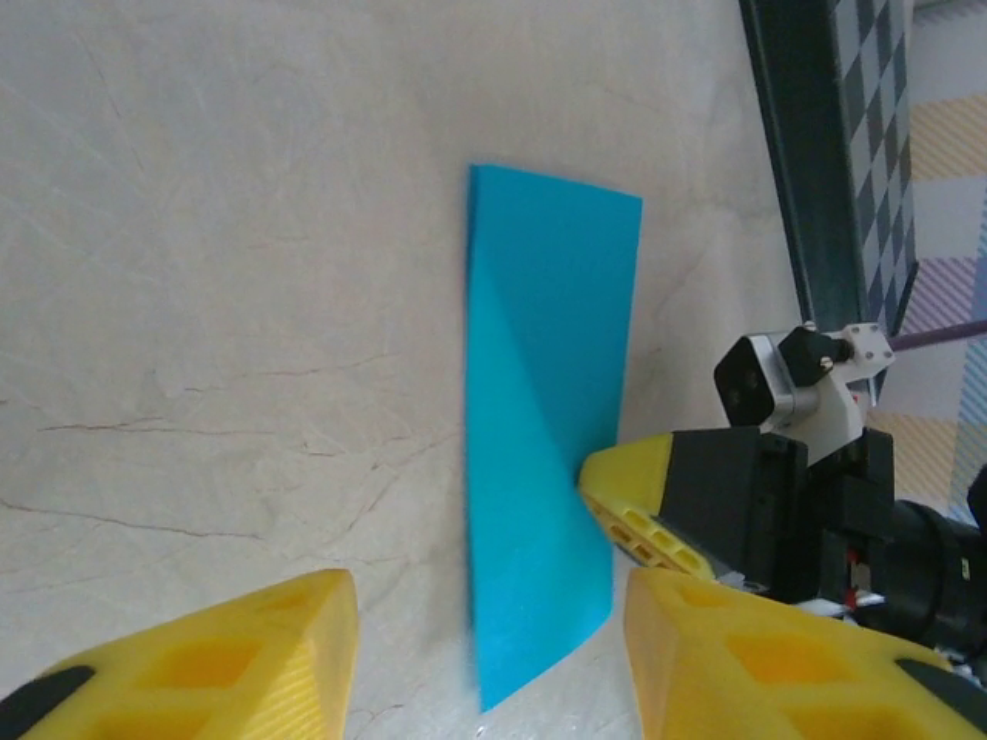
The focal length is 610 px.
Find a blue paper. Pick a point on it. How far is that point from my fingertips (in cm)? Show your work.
Where the fingertips would meet: at (490, 601), depth ≈ 9.3 cm
Blue paper: at (552, 242), depth ≈ 22.9 cm
Ahead = object depth - fingertip depth = 22.9 - 9.3 = 13.6 cm
Right of the fingertips ≈ 2.5 cm
Down from the fingertips ≈ -8.4 cm
Distance = √(ahead² + right² + down²) = √(13.6² + 2.5² + (-8.4)²) = 16.2 cm
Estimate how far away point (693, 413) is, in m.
0.335
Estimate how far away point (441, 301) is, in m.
0.193
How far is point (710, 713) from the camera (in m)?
0.063
